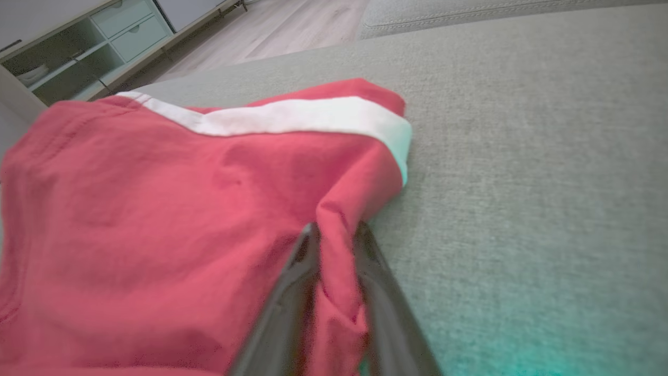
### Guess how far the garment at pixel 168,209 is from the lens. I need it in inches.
3.8 in

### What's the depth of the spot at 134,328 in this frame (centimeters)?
7.1 cm

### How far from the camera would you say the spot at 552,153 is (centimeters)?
10.2 cm

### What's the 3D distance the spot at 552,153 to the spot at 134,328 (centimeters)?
15.7 cm

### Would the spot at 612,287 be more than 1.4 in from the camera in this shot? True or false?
True

